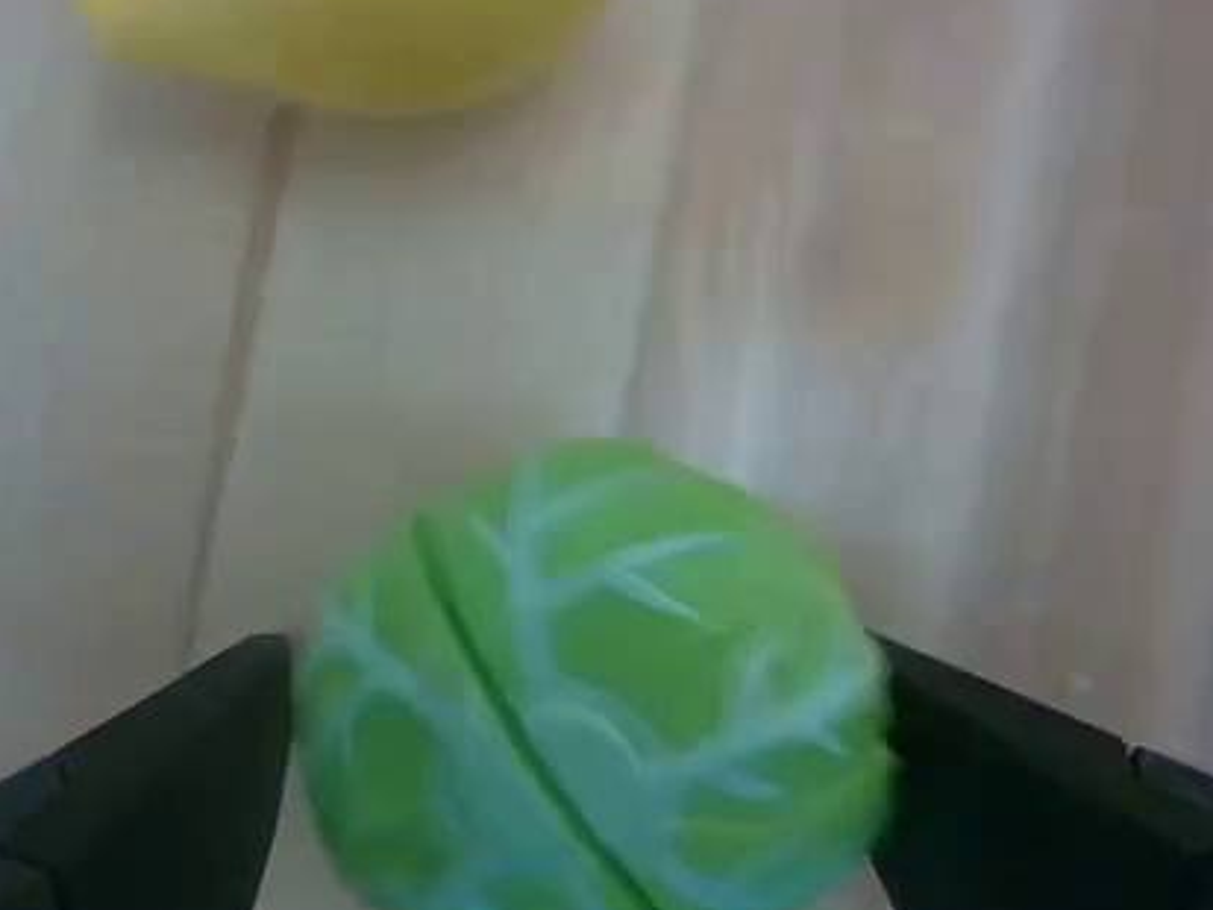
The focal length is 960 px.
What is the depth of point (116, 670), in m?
0.111
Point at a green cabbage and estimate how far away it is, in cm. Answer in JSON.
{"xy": [597, 723], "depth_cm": 7.2}
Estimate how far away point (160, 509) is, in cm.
11.1
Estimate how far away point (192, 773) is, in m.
0.077
